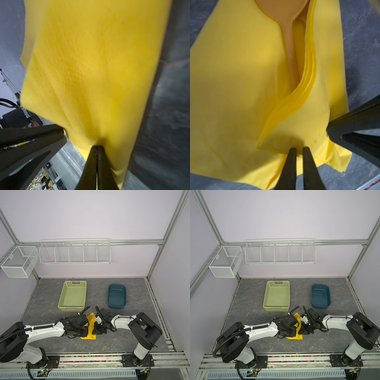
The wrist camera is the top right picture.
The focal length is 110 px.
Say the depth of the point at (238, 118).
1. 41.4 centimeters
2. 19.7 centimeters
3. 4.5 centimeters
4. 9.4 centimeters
4. 9.4 centimeters
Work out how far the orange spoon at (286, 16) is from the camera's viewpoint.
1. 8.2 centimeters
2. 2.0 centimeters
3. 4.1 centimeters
1. 8.2 centimeters
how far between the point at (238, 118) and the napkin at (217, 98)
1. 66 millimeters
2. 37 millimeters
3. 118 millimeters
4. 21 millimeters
4. 21 millimeters
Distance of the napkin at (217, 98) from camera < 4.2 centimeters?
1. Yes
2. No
2. No
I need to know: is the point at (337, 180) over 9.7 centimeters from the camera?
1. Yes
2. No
1. Yes
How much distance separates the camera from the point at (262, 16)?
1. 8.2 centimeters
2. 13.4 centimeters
1. 8.2 centimeters
